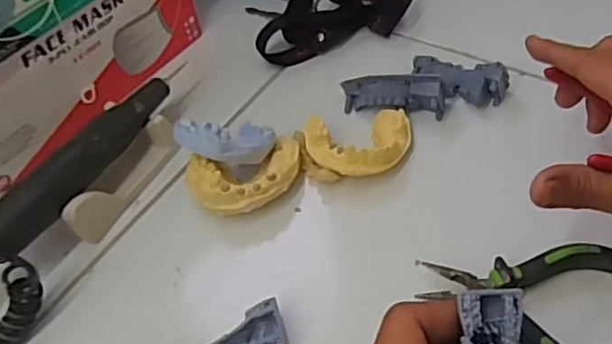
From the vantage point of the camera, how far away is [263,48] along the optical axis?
0.483 m

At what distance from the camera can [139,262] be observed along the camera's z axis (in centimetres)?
39.8

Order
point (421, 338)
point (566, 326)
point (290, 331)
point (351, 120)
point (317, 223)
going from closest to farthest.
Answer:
1. point (421, 338)
2. point (566, 326)
3. point (290, 331)
4. point (317, 223)
5. point (351, 120)

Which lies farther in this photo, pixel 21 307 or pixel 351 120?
pixel 351 120

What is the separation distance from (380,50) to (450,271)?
0.212 m

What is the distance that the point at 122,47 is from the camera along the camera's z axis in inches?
18.28

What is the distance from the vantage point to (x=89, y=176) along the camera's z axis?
1.306ft

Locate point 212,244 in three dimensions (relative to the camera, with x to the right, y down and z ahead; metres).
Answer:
(-0.052, 0.041, 0.397)

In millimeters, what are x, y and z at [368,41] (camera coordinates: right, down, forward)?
(52, -107, 499)

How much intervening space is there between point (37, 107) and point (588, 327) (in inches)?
14.08

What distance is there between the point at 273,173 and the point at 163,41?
0.166m

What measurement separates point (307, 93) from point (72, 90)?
155mm

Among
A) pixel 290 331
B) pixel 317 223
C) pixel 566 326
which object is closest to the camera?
pixel 566 326

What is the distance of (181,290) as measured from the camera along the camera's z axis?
382 mm

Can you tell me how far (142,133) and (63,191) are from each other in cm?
6.9

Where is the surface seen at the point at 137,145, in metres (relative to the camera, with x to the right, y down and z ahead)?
(-0.107, -0.021, 0.440)

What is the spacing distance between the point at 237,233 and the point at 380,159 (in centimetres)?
9.8

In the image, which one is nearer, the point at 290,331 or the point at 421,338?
the point at 421,338

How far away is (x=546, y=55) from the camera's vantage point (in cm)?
36.5

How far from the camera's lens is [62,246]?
0.408 m

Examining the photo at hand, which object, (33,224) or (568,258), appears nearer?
(568,258)

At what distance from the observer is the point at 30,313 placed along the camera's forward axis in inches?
14.60

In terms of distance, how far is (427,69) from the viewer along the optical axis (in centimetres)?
45.6
